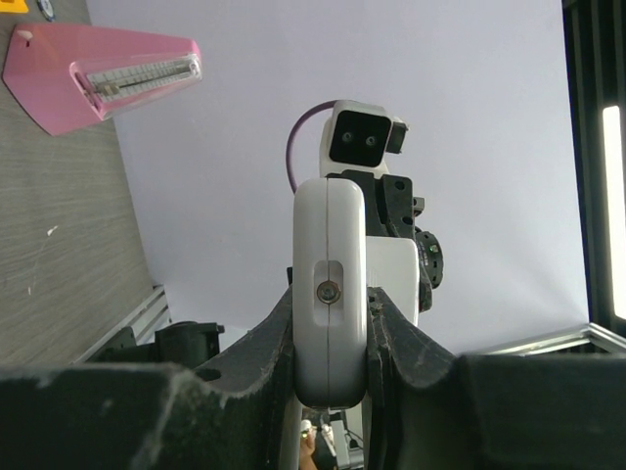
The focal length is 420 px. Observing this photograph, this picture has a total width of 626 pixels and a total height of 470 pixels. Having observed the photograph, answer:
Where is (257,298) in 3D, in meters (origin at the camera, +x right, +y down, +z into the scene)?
(-0.112, 0.130, 0.882)

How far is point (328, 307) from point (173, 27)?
85.3 cm

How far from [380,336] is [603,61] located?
266.3 cm

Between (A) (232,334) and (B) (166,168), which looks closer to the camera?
(B) (166,168)

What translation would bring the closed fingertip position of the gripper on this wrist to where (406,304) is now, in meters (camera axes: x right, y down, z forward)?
(0.035, 0.014, 0.046)

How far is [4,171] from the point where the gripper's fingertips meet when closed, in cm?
44.9

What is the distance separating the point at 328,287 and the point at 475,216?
869 millimetres

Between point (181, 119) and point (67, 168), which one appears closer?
point (67, 168)

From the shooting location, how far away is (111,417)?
3.2 centimetres

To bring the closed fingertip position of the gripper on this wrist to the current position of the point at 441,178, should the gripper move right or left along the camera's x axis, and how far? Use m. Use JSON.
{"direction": "right", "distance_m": 0.264}

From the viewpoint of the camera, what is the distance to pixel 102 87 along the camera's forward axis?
524 mm

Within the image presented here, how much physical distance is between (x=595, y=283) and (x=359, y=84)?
2.466 metres

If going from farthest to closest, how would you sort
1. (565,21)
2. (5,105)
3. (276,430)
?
1. (565,21)
2. (5,105)
3. (276,430)

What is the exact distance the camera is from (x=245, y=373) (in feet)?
0.237

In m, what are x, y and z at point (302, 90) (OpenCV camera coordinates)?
(-0.019, -0.284, 0.834)

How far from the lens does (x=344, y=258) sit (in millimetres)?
97

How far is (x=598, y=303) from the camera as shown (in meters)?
2.536

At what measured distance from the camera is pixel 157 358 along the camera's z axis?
0.551 m

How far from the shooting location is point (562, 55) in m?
0.850

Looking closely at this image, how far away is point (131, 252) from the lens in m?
0.752

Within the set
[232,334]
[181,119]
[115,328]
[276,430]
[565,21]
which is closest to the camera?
[276,430]

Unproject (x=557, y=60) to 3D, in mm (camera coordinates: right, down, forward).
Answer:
(518, -371, 851)

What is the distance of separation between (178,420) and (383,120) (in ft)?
0.958

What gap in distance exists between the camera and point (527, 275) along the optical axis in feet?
2.998

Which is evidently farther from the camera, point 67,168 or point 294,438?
point 67,168

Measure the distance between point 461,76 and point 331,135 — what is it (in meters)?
0.660

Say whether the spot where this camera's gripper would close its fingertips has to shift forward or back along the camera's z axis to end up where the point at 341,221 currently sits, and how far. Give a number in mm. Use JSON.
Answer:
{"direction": "back", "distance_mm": 51}
